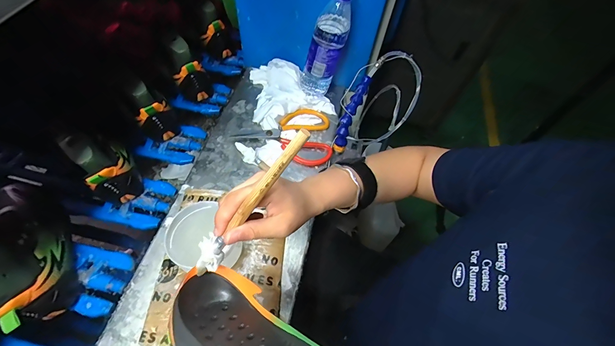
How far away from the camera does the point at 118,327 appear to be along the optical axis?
0.396 meters

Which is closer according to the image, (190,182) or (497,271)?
(497,271)

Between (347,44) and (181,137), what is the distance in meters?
0.400

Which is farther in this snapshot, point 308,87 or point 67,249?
point 308,87

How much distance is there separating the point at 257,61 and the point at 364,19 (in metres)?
0.256

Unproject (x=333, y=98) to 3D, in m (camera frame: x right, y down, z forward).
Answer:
(0.060, -0.176, 0.691)

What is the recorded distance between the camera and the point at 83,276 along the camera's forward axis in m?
0.458

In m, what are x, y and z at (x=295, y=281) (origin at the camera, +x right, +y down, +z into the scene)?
(-0.018, 0.164, 0.444)

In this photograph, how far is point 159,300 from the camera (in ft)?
1.342

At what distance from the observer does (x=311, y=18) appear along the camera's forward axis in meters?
0.583

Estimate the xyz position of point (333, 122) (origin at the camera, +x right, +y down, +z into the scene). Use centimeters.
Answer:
(5.8, -11.1, 63.6)

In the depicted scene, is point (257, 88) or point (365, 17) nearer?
point (365, 17)

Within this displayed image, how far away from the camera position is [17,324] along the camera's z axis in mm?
345

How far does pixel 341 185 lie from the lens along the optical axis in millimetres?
346

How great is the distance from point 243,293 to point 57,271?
0.996ft

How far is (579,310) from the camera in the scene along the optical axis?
0.584 feet

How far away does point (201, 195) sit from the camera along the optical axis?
49.8 centimetres

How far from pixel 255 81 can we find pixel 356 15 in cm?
26.5

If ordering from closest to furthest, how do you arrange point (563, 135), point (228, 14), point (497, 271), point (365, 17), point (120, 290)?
1. point (497, 271)
2. point (120, 290)
3. point (365, 17)
4. point (228, 14)
5. point (563, 135)

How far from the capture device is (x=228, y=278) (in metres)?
0.318

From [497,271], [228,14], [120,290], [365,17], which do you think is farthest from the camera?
[228,14]

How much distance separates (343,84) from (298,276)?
0.446 m

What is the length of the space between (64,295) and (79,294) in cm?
3.1
